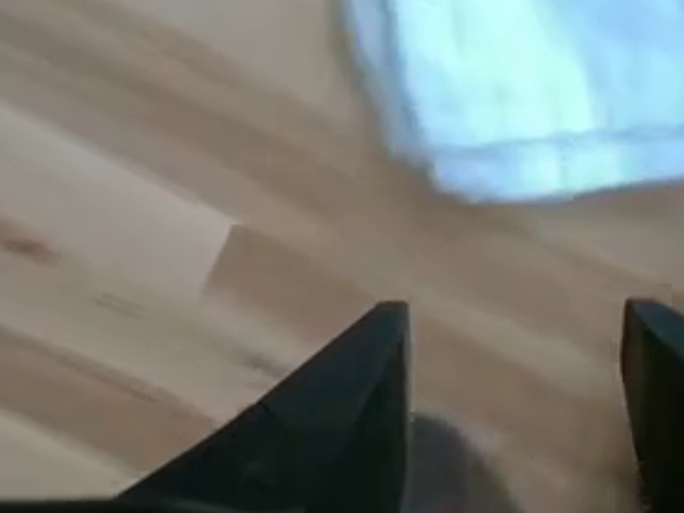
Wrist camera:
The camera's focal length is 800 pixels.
In this picture, how far from the camera is the surface at (82, 447)? No need to be exact. 365 mm
Has the surface at (302, 455) got more than 100 mm of space between it and the camera? (Y/N) N
what is distance of the surface at (383, 477) to the camera
No need to be exact. 88 mm
I'd like to know the distance between the surface at (369, 171) and the surface at (82, 447). No need to be exact. 181 mm
Roughly how far is the surface at (228, 62) from the surface at (319, 511) in the actual scene? No need to be exact. 234 mm
How much more remote from the camera is the surface at (369, 171) than the surface at (388, 376)? No need to be exact. 199 mm
From the camera, how far is the surface at (228, 62)? No need to be exact. 278 mm
How far away does the surface at (319, 511) sit from the point where this was shot? No need to be exact. 63 mm
